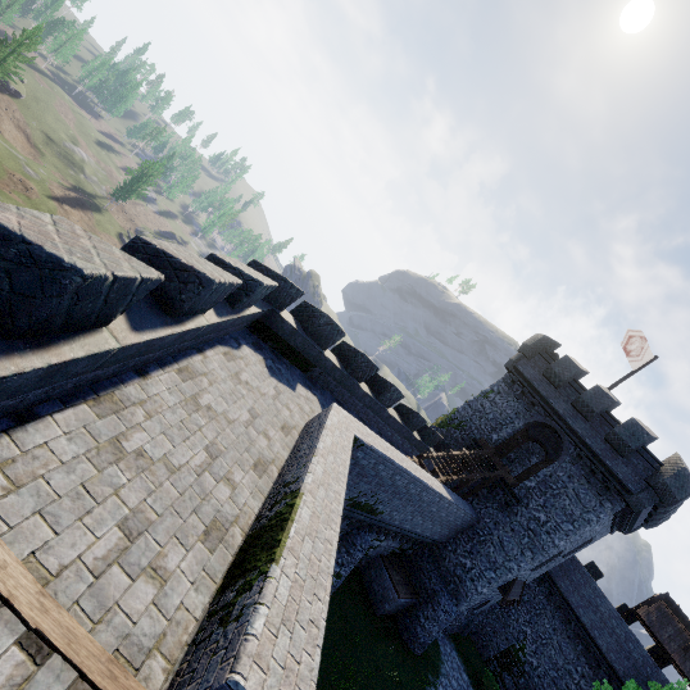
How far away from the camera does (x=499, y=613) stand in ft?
106

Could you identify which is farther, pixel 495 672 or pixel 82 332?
pixel 495 672

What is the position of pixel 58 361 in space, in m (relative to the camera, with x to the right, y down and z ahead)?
(-2.63, 0.16, 3.87)

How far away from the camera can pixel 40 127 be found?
260 ft

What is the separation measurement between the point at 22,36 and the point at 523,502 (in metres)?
89.0

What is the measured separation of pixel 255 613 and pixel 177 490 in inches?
90.9

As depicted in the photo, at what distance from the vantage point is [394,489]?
15226mm

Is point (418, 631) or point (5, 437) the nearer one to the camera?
point (5, 437)

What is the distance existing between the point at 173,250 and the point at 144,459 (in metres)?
3.16

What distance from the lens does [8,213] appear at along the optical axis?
3.71m

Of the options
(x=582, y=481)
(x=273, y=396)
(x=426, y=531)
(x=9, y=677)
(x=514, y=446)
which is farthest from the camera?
(x=514, y=446)

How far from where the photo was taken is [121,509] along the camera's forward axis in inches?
185

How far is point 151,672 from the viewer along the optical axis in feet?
12.6

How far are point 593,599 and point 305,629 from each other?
1400 inches

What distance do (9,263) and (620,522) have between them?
30960 millimetres

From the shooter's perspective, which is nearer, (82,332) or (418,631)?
(82,332)

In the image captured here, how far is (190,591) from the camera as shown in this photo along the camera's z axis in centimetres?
477

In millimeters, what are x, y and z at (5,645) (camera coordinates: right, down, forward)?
(-2524, 2249, 3086)

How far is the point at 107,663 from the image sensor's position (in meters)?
3.52

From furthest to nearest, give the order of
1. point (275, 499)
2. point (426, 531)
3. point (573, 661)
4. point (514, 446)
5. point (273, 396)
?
point (573, 661), point (514, 446), point (426, 531), point (273, 396), point (275, 499)

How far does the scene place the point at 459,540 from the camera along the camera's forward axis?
77.9ft

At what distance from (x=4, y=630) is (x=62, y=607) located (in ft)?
1.39

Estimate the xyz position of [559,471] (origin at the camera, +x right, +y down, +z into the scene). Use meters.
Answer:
(12.37, 7.30, 22.99)
